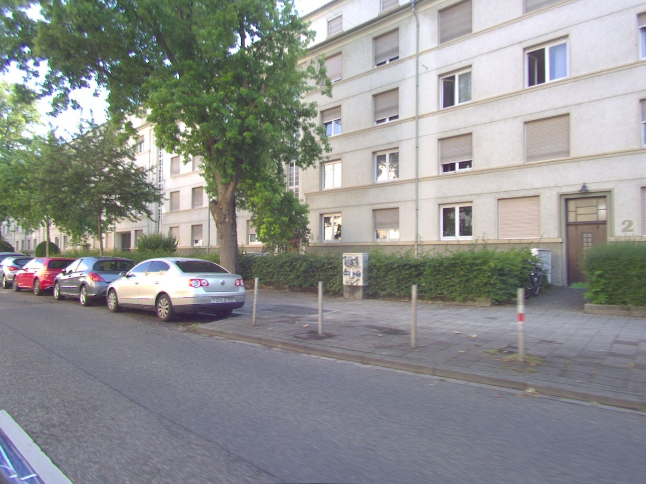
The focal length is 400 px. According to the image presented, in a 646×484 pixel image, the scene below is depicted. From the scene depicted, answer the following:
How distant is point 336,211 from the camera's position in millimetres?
22886

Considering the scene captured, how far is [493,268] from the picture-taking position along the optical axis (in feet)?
33.2

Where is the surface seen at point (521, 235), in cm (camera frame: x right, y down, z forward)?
(814, -26, 1669)

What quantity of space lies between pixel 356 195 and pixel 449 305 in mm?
12029

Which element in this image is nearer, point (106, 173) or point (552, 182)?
point (552, 182)

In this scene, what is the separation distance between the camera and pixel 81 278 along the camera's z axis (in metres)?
12.0

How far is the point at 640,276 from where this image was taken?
847 cm

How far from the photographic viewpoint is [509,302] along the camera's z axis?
1084cm

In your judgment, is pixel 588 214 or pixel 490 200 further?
pixel 490 200

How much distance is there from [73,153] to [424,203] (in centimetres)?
2139

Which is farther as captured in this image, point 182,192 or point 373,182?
point 182,192

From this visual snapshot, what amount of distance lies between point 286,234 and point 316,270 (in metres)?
4.18

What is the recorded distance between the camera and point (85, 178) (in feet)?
78.3

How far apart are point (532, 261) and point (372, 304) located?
487 cm

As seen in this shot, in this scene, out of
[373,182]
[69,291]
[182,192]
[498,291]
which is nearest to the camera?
[498,291]

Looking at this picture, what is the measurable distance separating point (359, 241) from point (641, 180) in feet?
39.3

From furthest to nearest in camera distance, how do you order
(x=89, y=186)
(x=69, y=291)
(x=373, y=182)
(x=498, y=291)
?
(x=89, y=186)
(x=373, y=182)
(x=69, y=291)
(x=498, y=291)

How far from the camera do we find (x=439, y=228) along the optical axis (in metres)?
18.9

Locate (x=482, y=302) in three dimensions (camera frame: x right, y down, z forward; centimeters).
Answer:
(400, 147, 1022)

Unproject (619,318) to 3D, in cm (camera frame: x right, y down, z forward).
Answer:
(593, 148, 819)

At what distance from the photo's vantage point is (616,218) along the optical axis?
47.7ft

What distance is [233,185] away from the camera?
49.8 feet

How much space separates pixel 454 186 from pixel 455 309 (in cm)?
980
